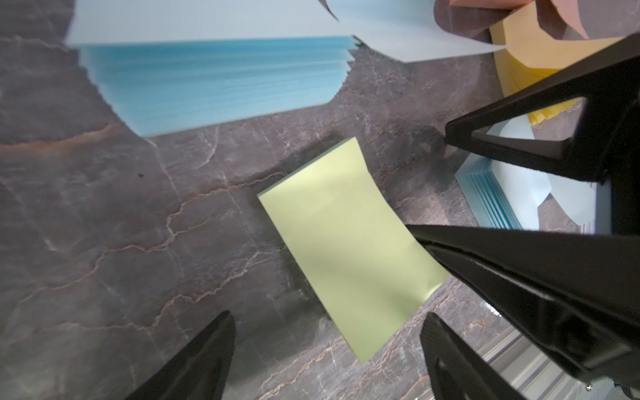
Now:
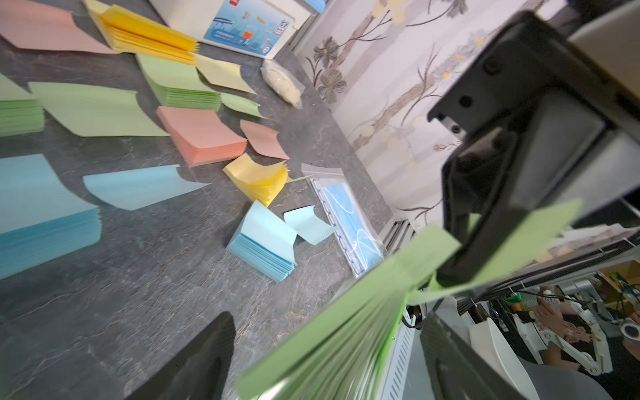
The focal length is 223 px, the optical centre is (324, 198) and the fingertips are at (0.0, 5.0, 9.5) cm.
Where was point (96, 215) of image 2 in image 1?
[347, 54]
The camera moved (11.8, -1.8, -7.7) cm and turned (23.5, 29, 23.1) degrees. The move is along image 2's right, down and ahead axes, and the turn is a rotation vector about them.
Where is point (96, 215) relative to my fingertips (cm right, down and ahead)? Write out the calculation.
Same point in image 1: (347, 54)
Lens distortion: small
Corrected for the turn = (347, 54) rotated by (-23.5, -29, -23.1) degrees = (195, 176)
Shift in x = 195 - 96 = 99 px
Pixels from centre = 195 - 324 = -129 px
Depth = (focal length * move right - pixels from centre * move ahead) / shift = (223 * 11.8 - (-129) * (-7.7)) / 99 = (2631.4 - 993.3) / 99 = 1638.1 / 99 = 16.5 cm
Right of the camera = (x - centre x) * depth / focal length = (96 - 324) * 16.5 / 223 = -16.9 cm
Down from the camera = (y - centre y) * depth / focal length = (215 - 198) * 16.5 / 223 = 1.3 cm
From the fingertips = (right, down, depth) - fingertips = (-16.9, 1.3, 16.5) - (0.0, 5.0, 9.5) = (-16.9, -3.7, 7.0) cm
Is that point where the fingertips would close? no
